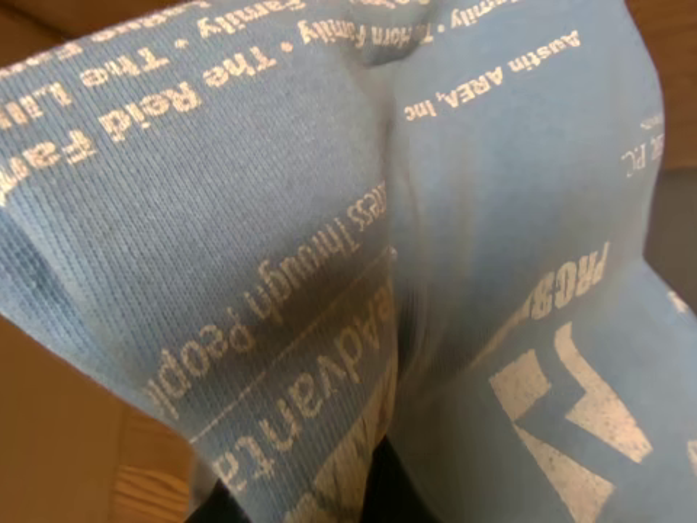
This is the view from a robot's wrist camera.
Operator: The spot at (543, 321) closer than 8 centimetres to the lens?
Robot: no
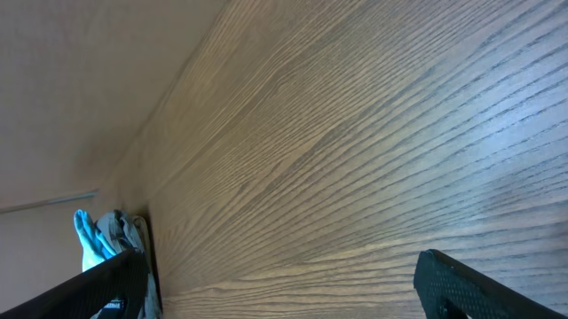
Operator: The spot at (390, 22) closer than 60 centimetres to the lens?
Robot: yes
